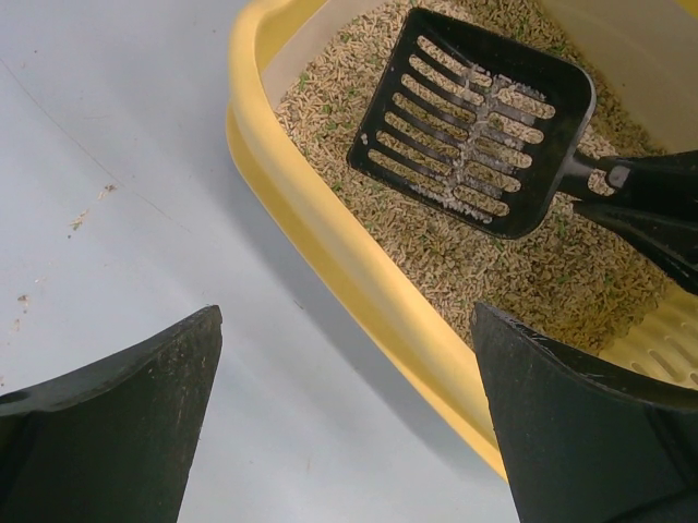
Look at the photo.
1. Does the yellow litter box or the black slotted scoop sit farther from the camera? Answer in a sentence.
The farther one is the yellow litter box.
2. Check whether the black slotted scoop measures more than 5 cm from side to side. Reply YES or NO.
YES.
